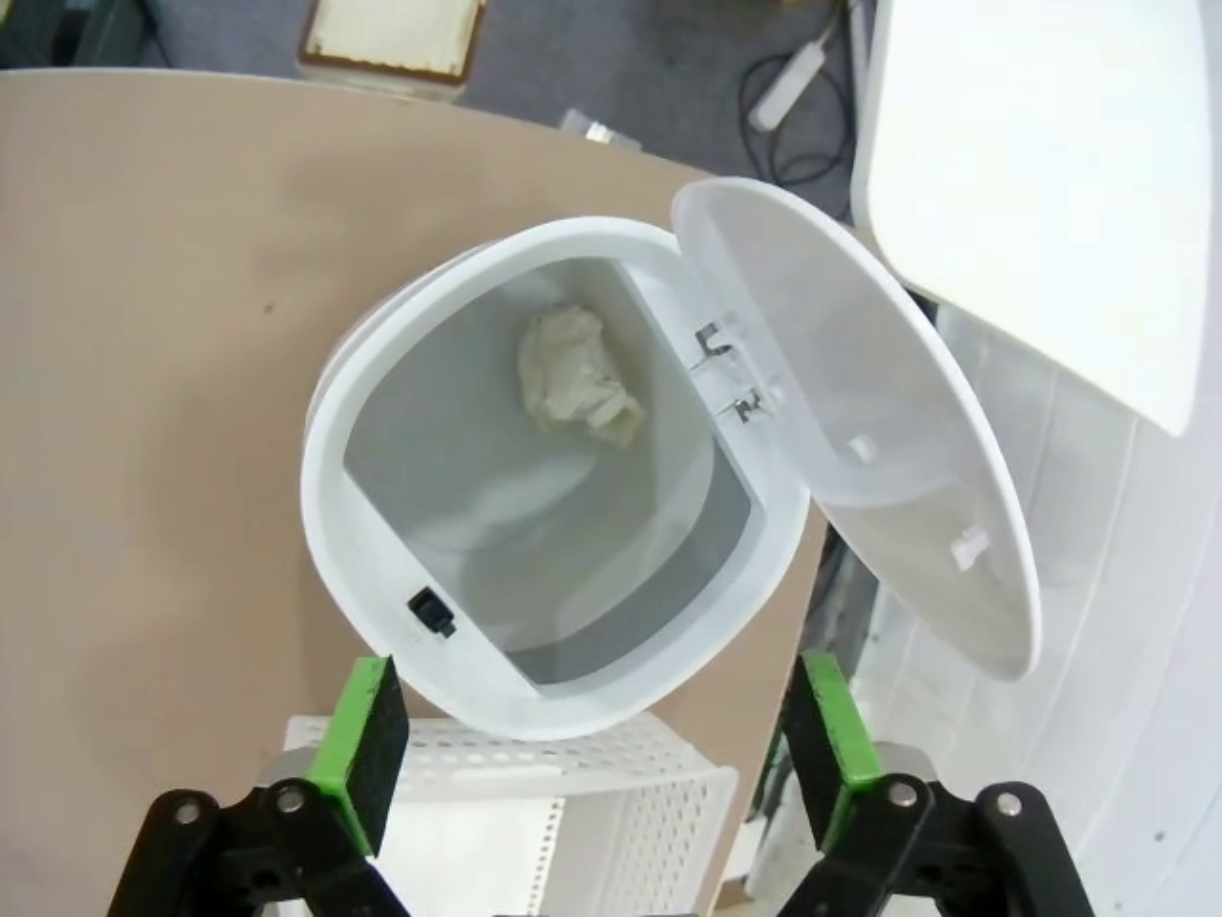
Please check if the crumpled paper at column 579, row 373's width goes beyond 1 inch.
yes
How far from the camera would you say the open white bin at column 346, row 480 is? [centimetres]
Its depth is about 15.7 centimetres.
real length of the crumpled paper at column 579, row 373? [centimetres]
I'd say 5.8 centimetres.
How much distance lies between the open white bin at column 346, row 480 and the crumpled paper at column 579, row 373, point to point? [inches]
That's roughly 5.2 inches.
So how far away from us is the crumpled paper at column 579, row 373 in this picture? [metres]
Maybe 0.272 metres.
